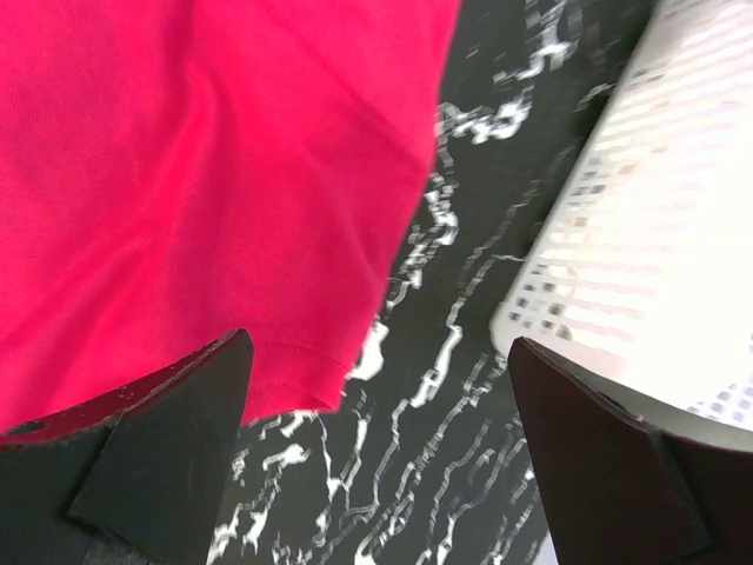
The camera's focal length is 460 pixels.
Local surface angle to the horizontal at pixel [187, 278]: 4°
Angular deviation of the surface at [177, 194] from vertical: 66°
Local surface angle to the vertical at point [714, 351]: 79°
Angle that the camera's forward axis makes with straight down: 35°
